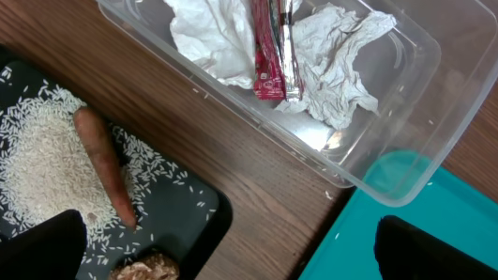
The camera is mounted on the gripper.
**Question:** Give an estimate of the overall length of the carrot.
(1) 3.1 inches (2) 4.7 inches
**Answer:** (2) 4.7 inches

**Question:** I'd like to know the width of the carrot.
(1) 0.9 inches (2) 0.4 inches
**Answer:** (1) 0.9 inches

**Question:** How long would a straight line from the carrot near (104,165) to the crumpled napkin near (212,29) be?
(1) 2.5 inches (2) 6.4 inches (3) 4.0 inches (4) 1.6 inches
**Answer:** (2) 6.4 inches

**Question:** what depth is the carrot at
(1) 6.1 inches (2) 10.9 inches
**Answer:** (2) 10.9 inches

